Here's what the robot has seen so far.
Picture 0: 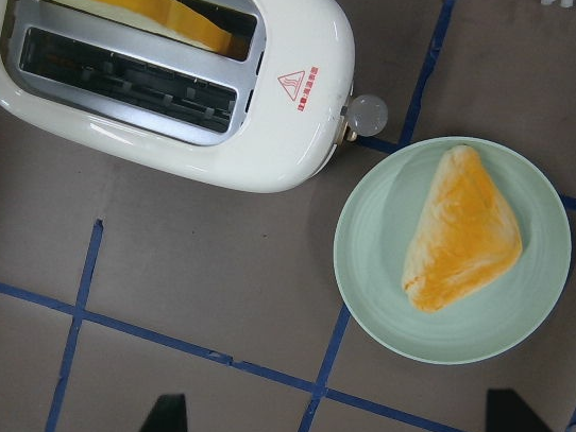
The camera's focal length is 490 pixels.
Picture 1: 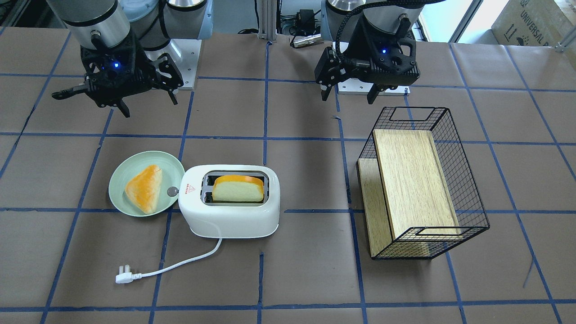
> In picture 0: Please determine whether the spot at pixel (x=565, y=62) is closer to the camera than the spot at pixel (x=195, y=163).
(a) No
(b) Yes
(a) No
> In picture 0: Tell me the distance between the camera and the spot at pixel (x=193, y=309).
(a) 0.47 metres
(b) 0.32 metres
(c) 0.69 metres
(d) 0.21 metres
(a) 0.47 metres
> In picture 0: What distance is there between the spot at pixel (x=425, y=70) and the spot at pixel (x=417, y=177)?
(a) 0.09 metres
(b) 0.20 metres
(a) 0.09 metres
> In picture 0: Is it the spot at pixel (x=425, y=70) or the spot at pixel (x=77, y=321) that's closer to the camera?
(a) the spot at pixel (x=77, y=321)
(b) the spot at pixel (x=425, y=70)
(b) the spot at pixel (x=425, y=70)
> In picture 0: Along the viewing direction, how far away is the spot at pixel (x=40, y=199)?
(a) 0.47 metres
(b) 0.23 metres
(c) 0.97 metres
(a) 0.47 metres
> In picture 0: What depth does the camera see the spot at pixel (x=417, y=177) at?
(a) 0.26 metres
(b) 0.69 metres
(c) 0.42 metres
(c) 0.42 metres
